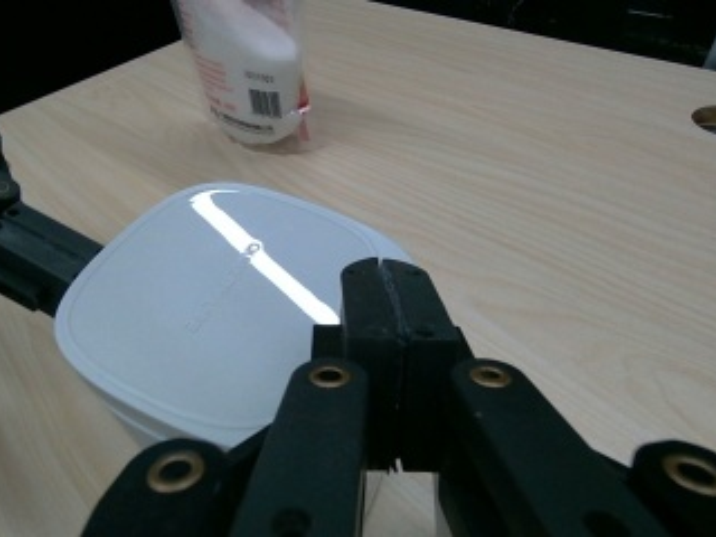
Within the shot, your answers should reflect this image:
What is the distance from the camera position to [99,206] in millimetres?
353

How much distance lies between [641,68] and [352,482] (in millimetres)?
517

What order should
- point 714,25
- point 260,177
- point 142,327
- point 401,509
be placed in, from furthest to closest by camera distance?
point 714,25
point 260,177
point 401,509
point 142,327

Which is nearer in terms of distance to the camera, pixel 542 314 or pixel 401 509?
pixel 401 509

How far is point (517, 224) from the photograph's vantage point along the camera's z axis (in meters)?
0.310

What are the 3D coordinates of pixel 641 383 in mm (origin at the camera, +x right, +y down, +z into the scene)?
(130, 53, 229)

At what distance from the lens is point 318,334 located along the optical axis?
87mm

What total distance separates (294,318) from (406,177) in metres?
0.256

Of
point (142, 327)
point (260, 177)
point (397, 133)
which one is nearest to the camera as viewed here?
point (142, 327)

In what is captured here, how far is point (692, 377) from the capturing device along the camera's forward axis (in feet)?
0.754

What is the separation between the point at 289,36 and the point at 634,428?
306 millimetres

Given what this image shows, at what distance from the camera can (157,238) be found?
5.09 inches

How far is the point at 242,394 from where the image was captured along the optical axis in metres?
0.095

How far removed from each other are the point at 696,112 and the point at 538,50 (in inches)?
6.38

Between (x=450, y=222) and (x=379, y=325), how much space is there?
24.3 centimetres

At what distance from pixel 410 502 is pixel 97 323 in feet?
0.489

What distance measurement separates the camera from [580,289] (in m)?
0.270

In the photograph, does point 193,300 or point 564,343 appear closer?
point 193,300

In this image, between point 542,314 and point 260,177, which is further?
point 260,177

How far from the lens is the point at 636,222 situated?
1.003 ft

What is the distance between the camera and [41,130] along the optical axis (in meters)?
0.446

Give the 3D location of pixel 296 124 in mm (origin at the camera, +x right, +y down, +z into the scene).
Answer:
(-47, -109, 364)

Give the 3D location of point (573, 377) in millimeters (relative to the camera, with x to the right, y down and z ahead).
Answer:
(101, 51, 233)
